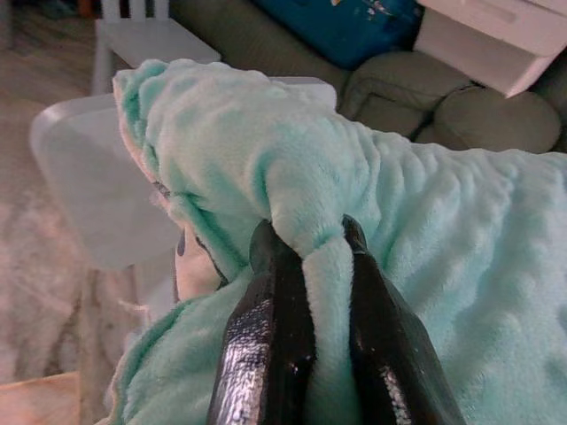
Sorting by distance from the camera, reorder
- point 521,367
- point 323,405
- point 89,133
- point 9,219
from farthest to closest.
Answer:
point 9,219 > point 89,133 > point 521,367 > point 323,405

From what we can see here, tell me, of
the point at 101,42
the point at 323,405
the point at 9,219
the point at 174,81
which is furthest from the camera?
the point at 101,42

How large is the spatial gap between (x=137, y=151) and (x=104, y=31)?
3.740 ft

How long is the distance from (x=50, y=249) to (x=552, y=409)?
3.295 feet

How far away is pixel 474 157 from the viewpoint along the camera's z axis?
0.171 meters

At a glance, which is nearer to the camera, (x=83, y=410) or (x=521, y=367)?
(x=521, y=367)

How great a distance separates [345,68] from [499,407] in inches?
39.04

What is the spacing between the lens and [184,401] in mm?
80

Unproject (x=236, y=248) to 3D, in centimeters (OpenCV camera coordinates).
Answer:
(-1.7, 1.1, 11.5)

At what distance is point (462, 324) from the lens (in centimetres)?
10.0

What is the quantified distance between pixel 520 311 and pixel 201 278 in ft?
0.332

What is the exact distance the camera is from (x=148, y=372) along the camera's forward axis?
0.090 meters

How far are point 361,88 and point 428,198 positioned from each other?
33.42 inches

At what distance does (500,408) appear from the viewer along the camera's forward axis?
3.26 inches

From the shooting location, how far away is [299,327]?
6.0cm

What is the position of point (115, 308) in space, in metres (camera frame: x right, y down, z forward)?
(-0.403, 0.216, 0.822)

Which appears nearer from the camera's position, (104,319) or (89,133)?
(89,133)

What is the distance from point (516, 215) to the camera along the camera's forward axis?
0.465 feet

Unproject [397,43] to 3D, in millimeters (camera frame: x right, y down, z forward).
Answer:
(294, -471, 978)

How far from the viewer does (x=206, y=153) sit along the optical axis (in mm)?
102

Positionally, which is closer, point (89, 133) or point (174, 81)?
point (174, 81)

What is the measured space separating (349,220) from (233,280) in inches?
1.78

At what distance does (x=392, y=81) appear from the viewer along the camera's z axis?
0.857 metres
